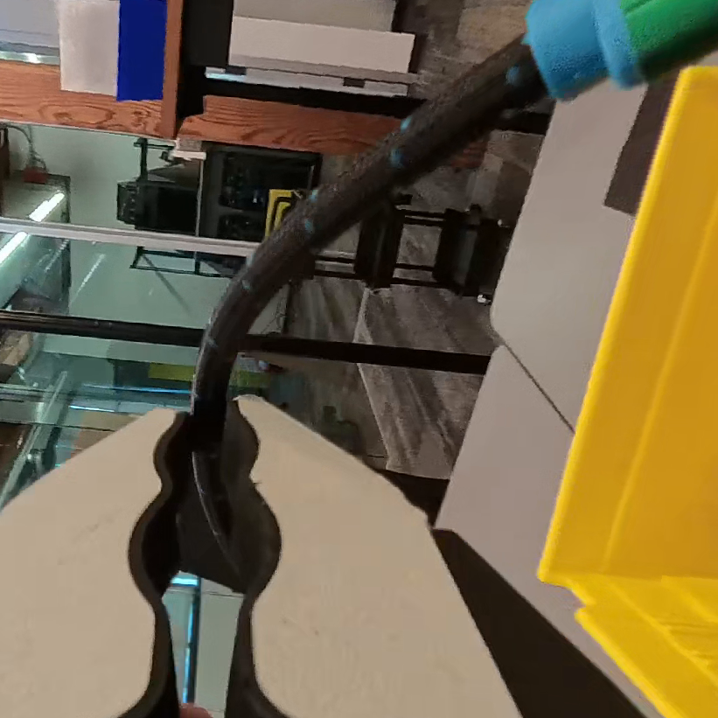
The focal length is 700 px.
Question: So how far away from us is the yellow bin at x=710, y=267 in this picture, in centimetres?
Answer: 32.2 cm

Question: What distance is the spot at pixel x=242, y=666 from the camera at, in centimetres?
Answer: 7.0 cm

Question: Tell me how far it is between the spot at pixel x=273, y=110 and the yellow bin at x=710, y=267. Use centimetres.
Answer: 254.2 cm

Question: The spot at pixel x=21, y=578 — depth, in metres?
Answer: 0.076 m

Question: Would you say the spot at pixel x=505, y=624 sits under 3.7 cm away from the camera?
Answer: No

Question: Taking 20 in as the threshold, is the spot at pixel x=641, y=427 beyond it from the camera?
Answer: No

